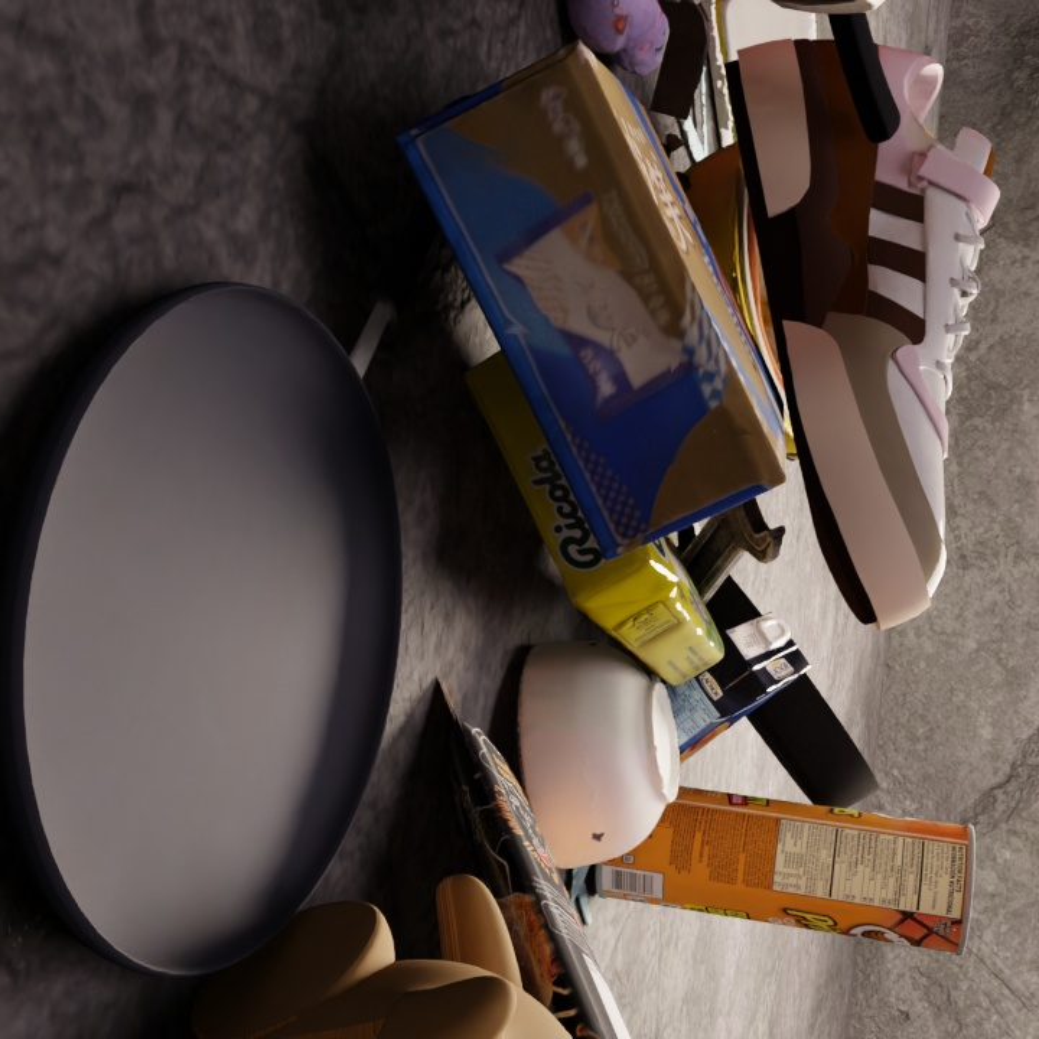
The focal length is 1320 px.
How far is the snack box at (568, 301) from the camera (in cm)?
51.4
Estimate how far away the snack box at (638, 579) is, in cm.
62.1
